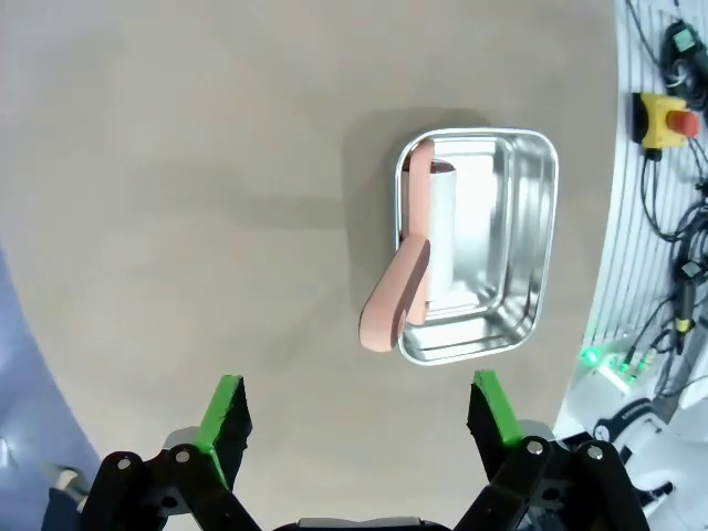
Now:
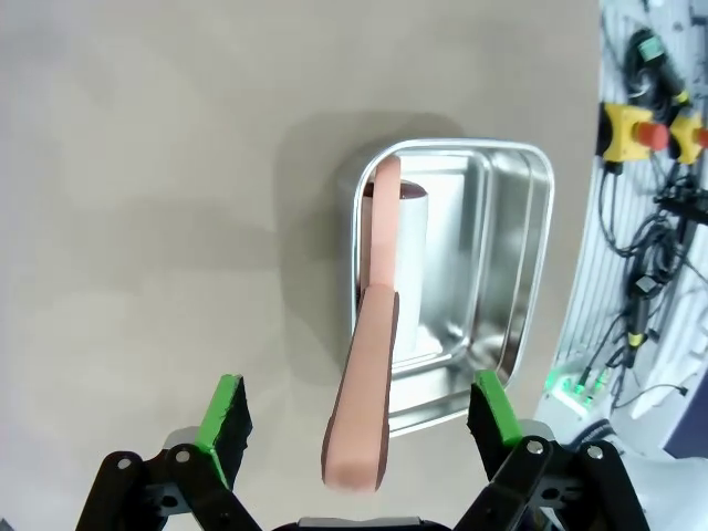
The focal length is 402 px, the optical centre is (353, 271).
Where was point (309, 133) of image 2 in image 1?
[366, 125]
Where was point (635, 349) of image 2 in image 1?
[683, 334]
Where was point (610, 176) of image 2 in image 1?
[650, 162]
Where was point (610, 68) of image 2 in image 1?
[647, 60]
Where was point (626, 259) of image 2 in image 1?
[672, 244]
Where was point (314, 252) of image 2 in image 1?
[372, 216]
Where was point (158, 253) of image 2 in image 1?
[254, 214]
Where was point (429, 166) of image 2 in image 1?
[462, 149]
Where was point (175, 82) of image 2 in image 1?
[265, 89]
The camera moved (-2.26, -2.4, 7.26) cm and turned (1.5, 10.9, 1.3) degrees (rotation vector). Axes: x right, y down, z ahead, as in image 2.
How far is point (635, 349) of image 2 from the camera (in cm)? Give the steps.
Same point in image 1: (683, 334)
Lens distortion: too large to triangulate
Depth by eye ≈ 69.5 cm
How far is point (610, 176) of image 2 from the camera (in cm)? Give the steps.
Same point in image 1: (650, 162)
Lens distortion: too large to triangulate
Depth by eye ≈ 51.9 cm
